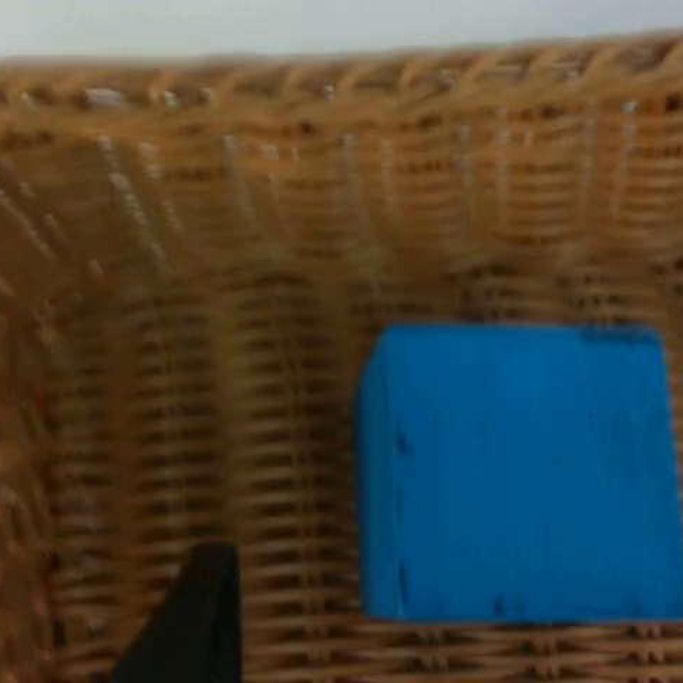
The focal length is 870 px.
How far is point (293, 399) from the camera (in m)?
0.207
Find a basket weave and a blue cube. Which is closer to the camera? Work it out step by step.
Basket weave: pixel (158, 357), depth ≈ 21.0 cm
Blue cube: pixel (515, 474), depth ≈ 14.5 cm
Comparison: 14.5 < 21.0
Answer: blue cube
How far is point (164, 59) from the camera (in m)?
0.252
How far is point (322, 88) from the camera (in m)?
0.177
